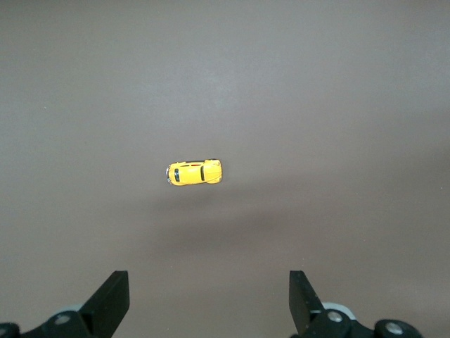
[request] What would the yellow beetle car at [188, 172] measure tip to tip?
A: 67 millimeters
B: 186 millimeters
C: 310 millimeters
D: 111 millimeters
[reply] D: 111 millimeters
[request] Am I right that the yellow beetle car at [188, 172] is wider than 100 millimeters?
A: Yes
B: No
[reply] B: No
